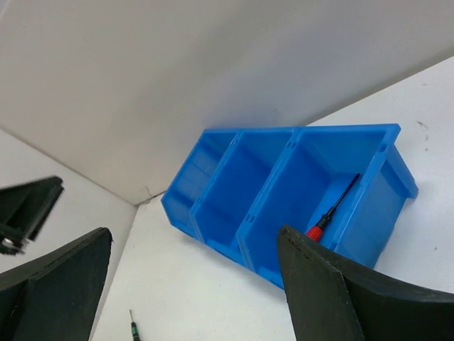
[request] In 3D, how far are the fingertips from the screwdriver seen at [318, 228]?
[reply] About 37.6 cm.
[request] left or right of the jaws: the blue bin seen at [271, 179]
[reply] Right.
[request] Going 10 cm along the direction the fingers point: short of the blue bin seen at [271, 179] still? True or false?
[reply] True.
